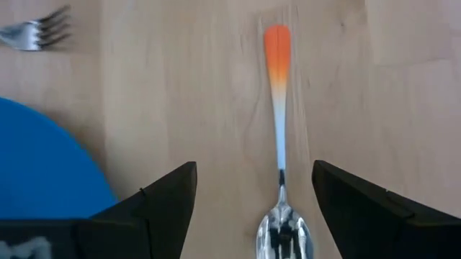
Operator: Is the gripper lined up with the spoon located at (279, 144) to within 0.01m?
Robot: nope
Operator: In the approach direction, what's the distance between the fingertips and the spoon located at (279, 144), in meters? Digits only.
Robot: 0.048
